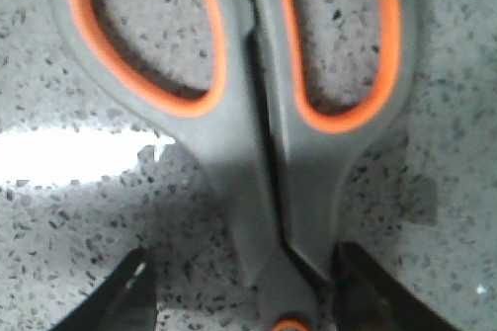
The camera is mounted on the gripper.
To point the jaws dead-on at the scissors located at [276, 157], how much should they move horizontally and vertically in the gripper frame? Right by 0.007 metres; up by 0.029 metres.
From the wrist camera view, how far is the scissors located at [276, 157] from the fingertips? 0.031 metres.
